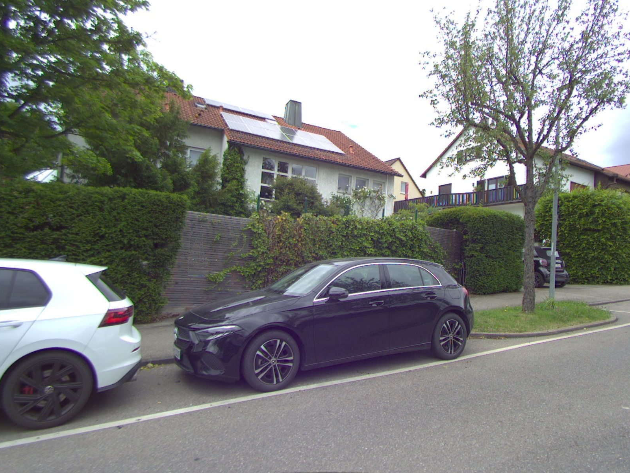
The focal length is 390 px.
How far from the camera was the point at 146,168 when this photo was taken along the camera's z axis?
12915mm

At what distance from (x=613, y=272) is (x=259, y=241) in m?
16.3

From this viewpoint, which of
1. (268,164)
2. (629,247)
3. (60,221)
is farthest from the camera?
(268,164)

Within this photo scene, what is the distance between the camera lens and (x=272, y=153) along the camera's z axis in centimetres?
1775

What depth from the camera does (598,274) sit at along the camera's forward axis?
16871mm

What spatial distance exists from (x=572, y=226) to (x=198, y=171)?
55.1 feet

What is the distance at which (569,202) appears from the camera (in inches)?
705

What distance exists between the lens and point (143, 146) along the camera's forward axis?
12880 millimetres

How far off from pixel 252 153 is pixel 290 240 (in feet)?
28.5

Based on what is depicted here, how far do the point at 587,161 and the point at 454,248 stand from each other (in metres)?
26.5

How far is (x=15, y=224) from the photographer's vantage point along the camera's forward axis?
6.66 m

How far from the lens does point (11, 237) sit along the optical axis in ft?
21.7

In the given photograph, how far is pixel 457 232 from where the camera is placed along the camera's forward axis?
12926mm

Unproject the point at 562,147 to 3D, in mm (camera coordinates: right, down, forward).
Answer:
(5725, -1989, 8792)

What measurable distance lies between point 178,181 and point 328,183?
7338 mm

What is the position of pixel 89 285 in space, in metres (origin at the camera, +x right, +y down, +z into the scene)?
(-2.19, 0.46, 3.85)

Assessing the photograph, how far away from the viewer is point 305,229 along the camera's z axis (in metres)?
10.00

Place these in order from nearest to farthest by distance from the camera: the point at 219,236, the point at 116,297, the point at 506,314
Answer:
1. the point at 116,297
2. the point at 506,314
3. the point at 219,236

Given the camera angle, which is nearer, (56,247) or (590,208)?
(56,247)

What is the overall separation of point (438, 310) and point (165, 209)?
5437mm

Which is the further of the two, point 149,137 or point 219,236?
point 149,137

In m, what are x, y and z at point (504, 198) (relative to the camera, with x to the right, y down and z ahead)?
(12.56, -2.43, 25.34)

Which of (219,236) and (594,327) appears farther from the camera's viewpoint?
(219,236)
